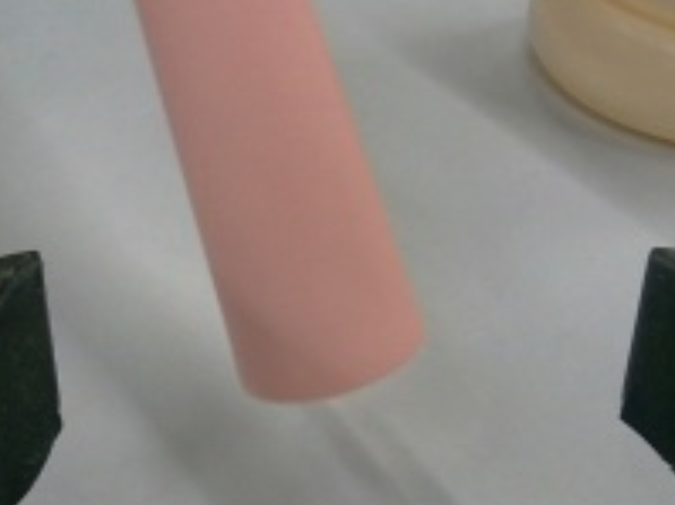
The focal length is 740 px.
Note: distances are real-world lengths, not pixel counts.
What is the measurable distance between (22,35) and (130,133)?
2.85 inches

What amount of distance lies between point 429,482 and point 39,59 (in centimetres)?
18.5

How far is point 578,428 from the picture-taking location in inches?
5.78

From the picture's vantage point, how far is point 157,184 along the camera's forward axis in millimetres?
195

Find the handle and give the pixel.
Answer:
[286,171]

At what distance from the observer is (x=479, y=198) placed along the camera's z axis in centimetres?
19.8

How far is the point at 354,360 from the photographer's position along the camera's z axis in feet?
0.41

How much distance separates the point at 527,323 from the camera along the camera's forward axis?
16.7 cm

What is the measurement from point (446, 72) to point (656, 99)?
65 mm

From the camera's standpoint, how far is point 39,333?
9.1 centimetres

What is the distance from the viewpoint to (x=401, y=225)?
0.19m

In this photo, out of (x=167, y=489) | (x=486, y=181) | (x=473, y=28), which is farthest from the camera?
(x=473, y=28)

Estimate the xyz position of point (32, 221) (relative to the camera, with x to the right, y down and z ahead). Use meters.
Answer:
(-0.077, -0.008, 0.182)

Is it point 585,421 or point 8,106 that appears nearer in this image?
point 585,421

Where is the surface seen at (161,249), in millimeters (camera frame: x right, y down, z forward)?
(-43, -1, 177)

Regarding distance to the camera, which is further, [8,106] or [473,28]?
[473,28]

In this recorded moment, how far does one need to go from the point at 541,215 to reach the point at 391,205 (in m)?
0.04

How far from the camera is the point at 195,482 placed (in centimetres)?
13.3
